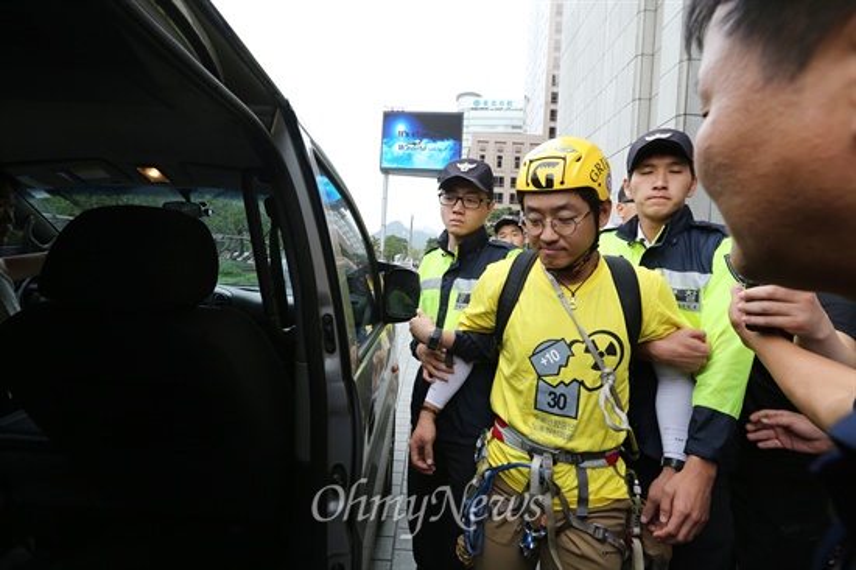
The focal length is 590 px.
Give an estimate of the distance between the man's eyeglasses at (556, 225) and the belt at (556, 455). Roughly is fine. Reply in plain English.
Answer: Roughly 0.5 metres in a straight line.
